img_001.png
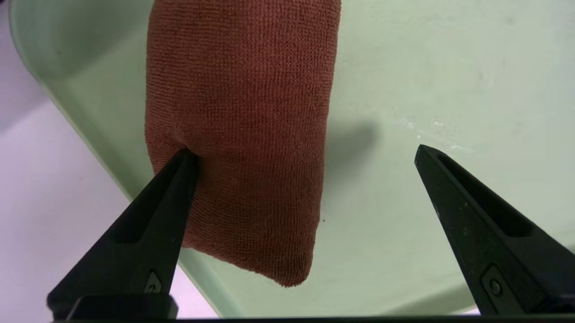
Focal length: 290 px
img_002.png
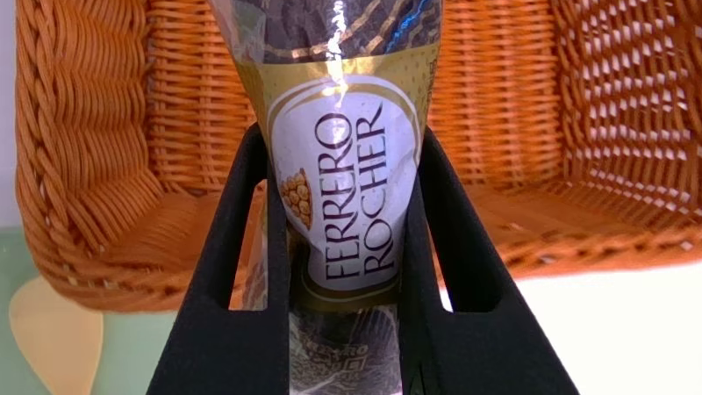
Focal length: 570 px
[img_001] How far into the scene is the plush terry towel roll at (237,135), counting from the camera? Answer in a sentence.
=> I'd estimate 10.1 cm.
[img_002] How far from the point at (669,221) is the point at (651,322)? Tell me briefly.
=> Just about 11.3 cm.
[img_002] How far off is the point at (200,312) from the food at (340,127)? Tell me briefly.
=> ~3.3 cm
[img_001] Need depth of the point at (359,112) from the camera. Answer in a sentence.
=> It's 15.1 cm away.
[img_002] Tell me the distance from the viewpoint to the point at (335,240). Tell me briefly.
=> 9.2 cm or so.
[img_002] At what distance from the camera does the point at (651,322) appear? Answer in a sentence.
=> That's 34.7 cm.
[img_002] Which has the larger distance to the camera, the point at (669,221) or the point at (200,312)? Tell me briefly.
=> The point at (669,221), I'd say.
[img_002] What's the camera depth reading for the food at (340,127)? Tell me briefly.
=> About 8.2 cm from the camera.
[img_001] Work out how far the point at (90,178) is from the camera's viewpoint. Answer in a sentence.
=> The camera is 17.6 cm from the point at (90,178).
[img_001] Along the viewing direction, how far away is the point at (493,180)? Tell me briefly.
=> 15.7 cm from the camera.
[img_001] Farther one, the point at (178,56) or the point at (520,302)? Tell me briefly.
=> the point at (178,56)
